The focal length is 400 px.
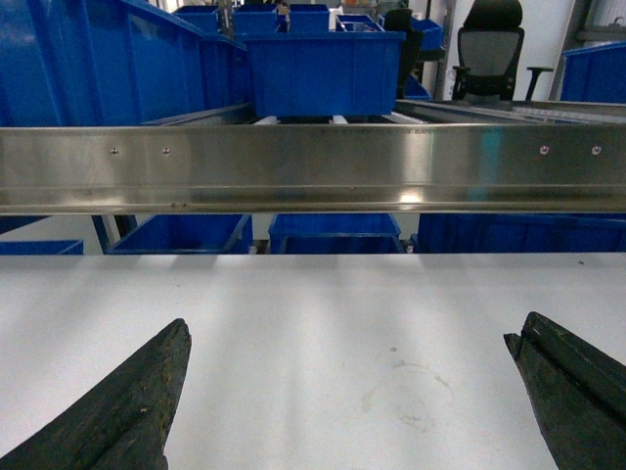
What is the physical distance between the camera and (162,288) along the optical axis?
46.8 centimetres

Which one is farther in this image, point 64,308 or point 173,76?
point 173,76

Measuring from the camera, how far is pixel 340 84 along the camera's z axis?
2.911 feet

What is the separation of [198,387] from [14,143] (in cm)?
32.3

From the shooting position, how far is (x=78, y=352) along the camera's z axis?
381mm

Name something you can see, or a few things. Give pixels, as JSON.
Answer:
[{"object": "black office chair", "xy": [490, 49]}]

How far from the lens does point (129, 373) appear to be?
0.077 meters

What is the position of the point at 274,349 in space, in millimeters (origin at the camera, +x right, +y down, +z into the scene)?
(-49, 101, 383)

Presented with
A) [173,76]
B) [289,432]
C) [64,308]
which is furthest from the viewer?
[173,76]

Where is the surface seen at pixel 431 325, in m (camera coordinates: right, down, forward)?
(0.112, 0.085, 0.414)

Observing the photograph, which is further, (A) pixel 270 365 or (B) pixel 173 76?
(B) pixel 173 76

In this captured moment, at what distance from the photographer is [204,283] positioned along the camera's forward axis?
0.478m

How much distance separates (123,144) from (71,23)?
130 mm

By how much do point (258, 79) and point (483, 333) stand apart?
2.366ft

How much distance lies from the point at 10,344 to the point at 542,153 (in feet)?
1.930

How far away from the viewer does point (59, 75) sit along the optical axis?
413 mm

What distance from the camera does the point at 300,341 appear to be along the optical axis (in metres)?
0.393

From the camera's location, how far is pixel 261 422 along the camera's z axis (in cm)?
31.2
